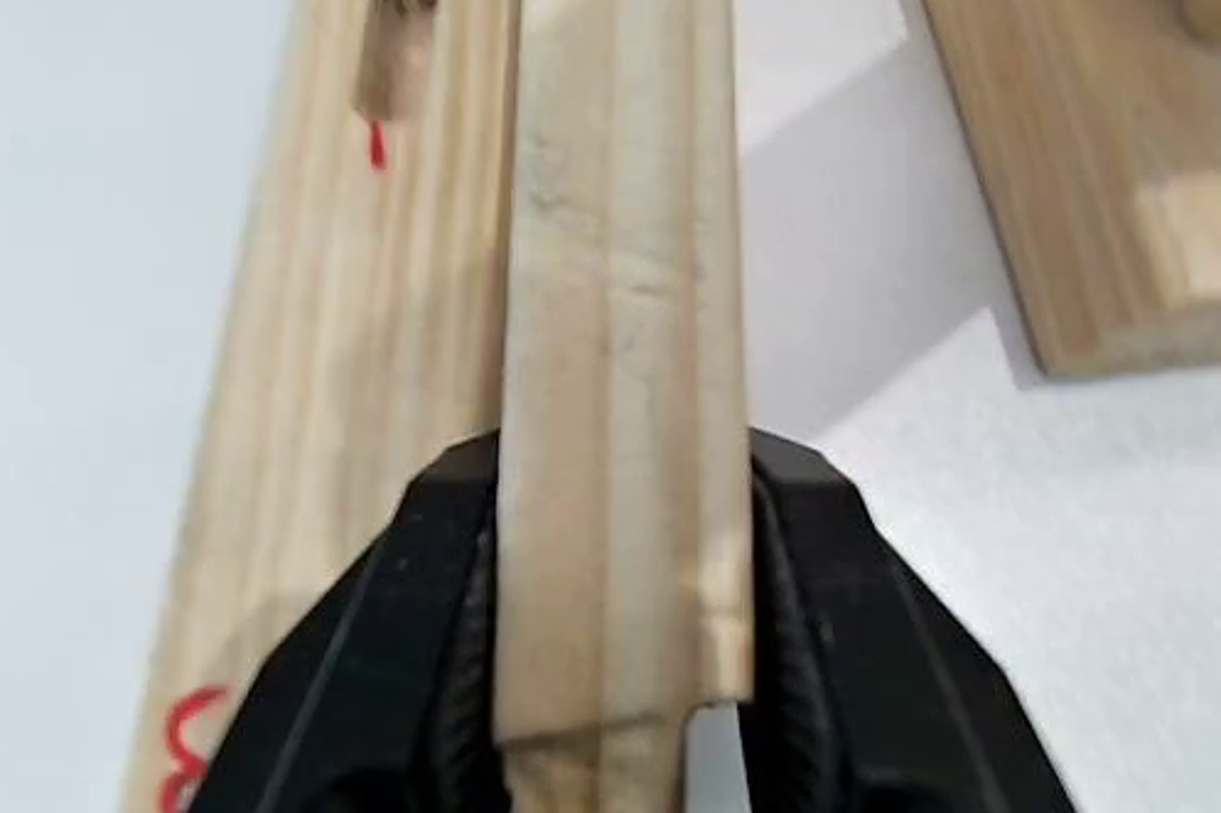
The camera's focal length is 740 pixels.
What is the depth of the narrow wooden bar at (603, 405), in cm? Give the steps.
Real size ≈ 2.4 cm
Opposite edges: (502, 405), (745, 405)
Apparent size = 745 − 502 = 243 px
Depth = focal length × real size ÷ apparent size = 740 × 2.4 ÷ 243 = 7.3 cm
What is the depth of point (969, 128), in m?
0.123
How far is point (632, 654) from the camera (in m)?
0.066
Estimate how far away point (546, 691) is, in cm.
6.6
